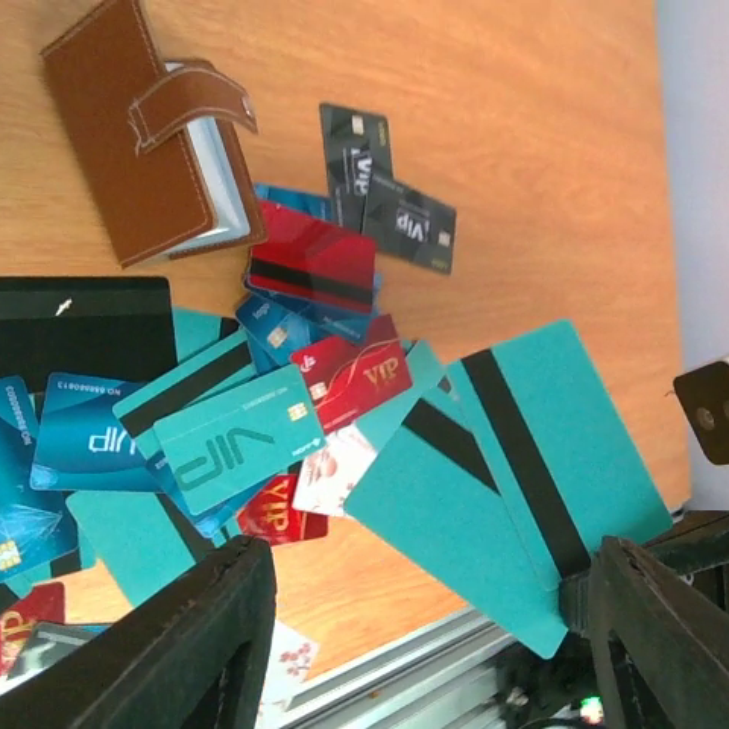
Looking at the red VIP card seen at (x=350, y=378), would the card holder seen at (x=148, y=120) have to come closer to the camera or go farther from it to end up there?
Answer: farther
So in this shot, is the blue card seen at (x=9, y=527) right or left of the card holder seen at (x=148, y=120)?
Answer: left
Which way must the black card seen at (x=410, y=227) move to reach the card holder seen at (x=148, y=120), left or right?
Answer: left
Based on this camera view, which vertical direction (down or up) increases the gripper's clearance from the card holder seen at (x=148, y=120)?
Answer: down
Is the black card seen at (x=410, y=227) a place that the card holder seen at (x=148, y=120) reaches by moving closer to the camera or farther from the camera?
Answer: farther
